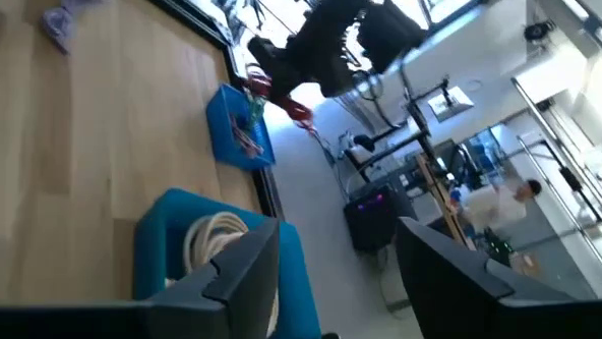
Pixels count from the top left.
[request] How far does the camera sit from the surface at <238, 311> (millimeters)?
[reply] 63 millimeters, roughly.
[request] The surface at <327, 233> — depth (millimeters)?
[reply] The surface at <327, 233> sits about 2681 millimeters away.
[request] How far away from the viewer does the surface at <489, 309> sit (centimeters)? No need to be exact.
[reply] Close to 6 centimeters.
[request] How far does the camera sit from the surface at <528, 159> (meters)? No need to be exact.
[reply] About 3.92 meters from the camera.
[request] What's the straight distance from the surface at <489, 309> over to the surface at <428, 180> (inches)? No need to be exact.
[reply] I'd say 126 inches.
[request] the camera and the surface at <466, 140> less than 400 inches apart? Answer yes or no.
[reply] yes
